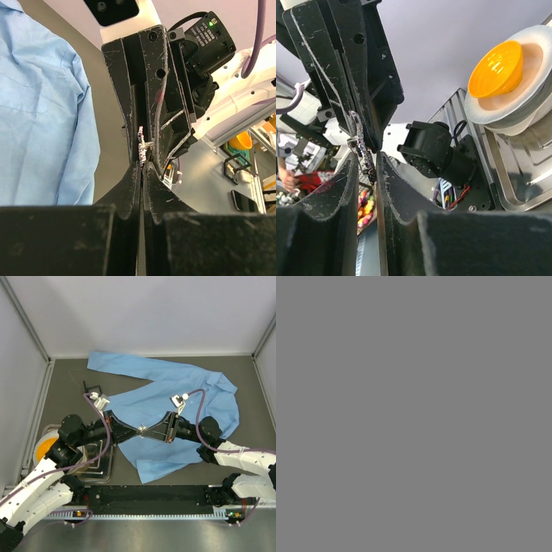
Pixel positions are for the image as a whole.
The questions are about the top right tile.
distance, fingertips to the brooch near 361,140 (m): 0.010
